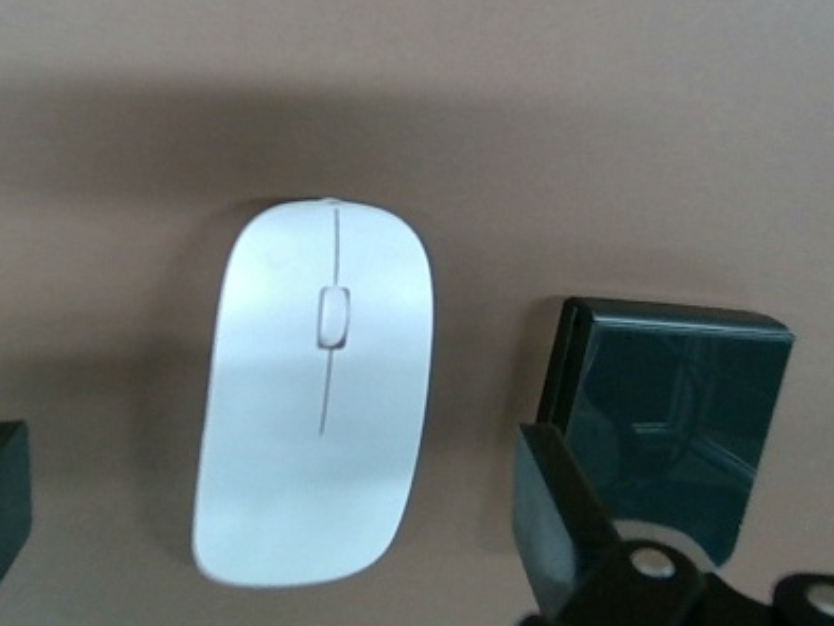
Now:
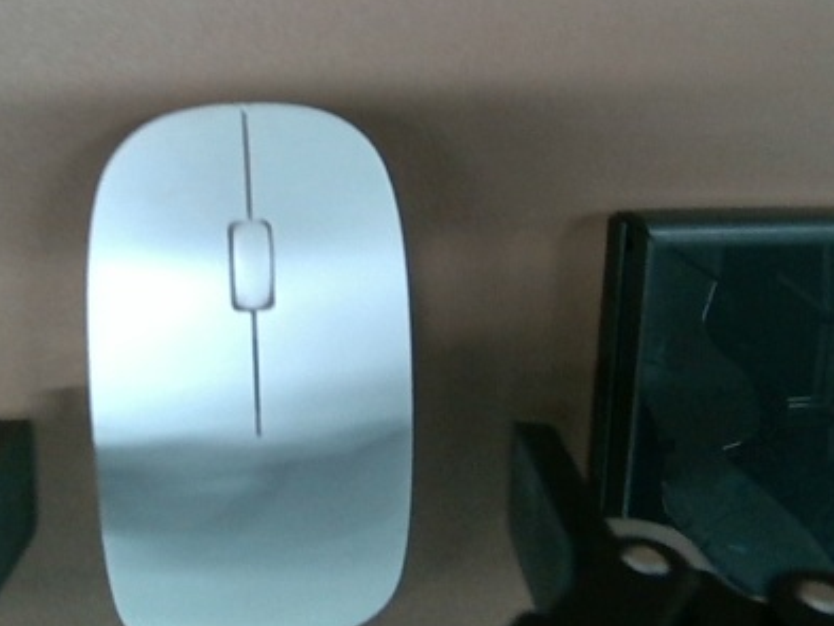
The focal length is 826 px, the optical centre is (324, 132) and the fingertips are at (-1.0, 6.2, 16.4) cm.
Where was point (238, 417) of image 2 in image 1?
[309, 421]
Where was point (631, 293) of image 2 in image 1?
[574, 356]
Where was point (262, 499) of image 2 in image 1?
[316, 479]
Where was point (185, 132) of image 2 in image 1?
[297, 219]
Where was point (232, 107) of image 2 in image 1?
[329, 204]
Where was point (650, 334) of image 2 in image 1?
[584, 385]
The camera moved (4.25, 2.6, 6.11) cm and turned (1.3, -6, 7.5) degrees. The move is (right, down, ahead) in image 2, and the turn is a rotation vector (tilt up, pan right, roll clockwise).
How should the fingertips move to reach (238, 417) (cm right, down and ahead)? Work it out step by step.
In image 1: (309, 421)
Lens distortion: small
With the camera's turn undone = (309, 421) rotated by (-1.3, 6, -7.5) degrees = (435, 438)
Disparity in x = 435 - 238 = 197 px
Pixels from centre = 435 - 324 = 111 px
Depth = (focal length * move right - pixels from centre * move ahead) / disparity = (826 * 4.25 - 111 * 6.11) / 197 = (3510.5 - 678.21) / 197 = 2832.29 / 197 = 14.4 cm
Right of the camera = (x - centre x) * depth / focal length = (238 - 324) * 14.4 / 826 = -1.5 cm
Down from the camera = (y - centre y) * depth / focal length = (417 - 132) * 14.4 / 826 = 5.0 cm
Offset = (right, down, depth) - fingertips = (-1.5, 5.0, 14.4) - (-1.0, 6.2, 16.4) = (-0.5, -1.2, -2.0) cm
Between the fingers? maybe
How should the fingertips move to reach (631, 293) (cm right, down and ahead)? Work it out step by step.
In image 1: (574, 356)
Lens distortion: small
With the camera's turn undone = (574, 356) rotated by (-1.3, 6, -7.5) degrees = (704, 344)
Disparity in x = 704 - 631 = 73 px
Pixels from centre = 704 - 324 = 380 px
Depth = (focal length * move right - pixels from centre * move ahead) / disparity = (826 * 4.25 - 380 * 6.11) / 73 = (3510.5 - 2321.8) / 73 = 1188.7 / 73 = 16.3 cm
Right of the camera = (x - centre x) * depth / focal length = (631 - 324) * 16.3 / 826 = 6.1 cm
Down from the camera = (y - centre y) * depth / focal length = (293 - 132) * 16.3 / 826 = 3.2 cm
Offset = (right, down, depth) - fingertips = (6.1, 3.2, 16.3) - (-1.0, 6.2, 16.4) = (7.1, -3.0, -0.1) cm
Between the fingers? no
